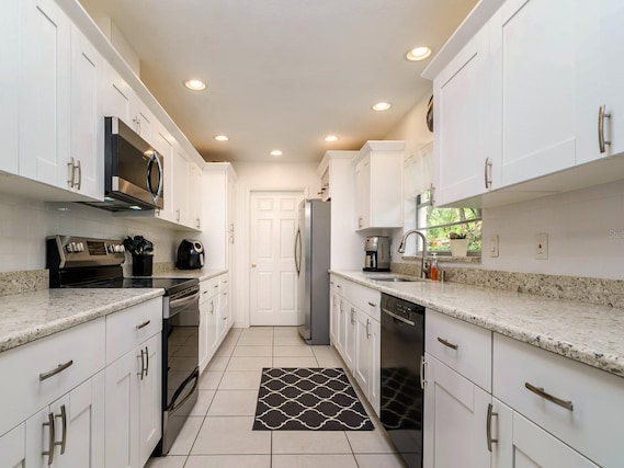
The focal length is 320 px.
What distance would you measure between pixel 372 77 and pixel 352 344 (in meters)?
2.21

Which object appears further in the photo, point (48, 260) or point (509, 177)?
point (48, 260)

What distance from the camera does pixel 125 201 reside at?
71.3 inches

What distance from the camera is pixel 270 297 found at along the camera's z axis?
4821 mm

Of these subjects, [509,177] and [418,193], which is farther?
[418,193]

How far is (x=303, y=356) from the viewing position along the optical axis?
3.40m

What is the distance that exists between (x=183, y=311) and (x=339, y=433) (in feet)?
4.05

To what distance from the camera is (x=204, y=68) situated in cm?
237

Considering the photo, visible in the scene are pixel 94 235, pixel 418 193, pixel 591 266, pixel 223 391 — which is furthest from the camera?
pixel 418 193

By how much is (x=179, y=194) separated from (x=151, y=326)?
1.69 m

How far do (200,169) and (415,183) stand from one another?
2.50m

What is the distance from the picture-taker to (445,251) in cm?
265

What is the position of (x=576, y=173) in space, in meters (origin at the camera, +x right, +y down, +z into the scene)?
(0.91, -0.21, 1.13)

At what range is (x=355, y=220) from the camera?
3.87 m

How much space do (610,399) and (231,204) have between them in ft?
13.8

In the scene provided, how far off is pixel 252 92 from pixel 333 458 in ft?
8.98

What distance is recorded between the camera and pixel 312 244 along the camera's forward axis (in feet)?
12.6

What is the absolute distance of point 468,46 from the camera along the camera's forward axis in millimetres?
1582

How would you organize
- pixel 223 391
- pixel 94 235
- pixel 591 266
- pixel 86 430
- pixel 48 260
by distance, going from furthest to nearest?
pixel 223 391
pixel 94 235
pixel 48 260
pixel 591 266
pixel 86 430

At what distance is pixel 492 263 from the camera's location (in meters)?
1.89

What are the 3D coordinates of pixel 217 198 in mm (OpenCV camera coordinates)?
(-1220, -451, 4039)

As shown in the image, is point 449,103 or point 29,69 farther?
point 449,103

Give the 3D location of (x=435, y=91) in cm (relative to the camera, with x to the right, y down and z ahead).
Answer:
(74, -85, 193)
